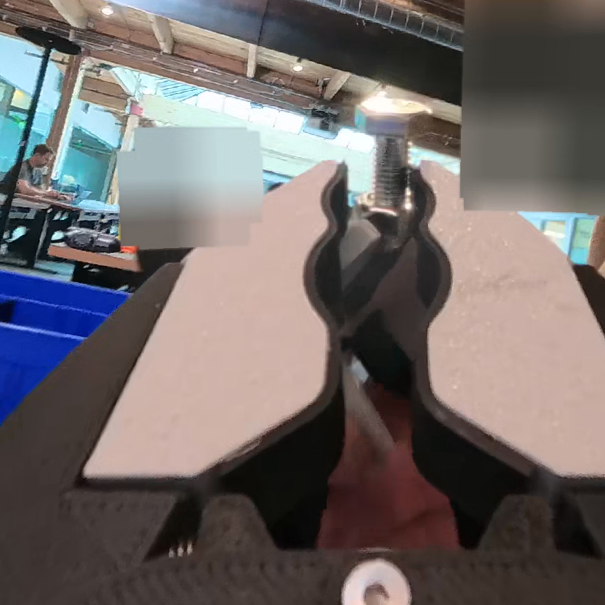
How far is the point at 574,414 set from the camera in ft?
0.22

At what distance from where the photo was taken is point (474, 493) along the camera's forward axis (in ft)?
0.24

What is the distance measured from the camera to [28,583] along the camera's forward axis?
6.3 cm

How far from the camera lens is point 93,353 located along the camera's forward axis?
85 mm

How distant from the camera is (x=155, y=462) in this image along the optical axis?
0.233 ft
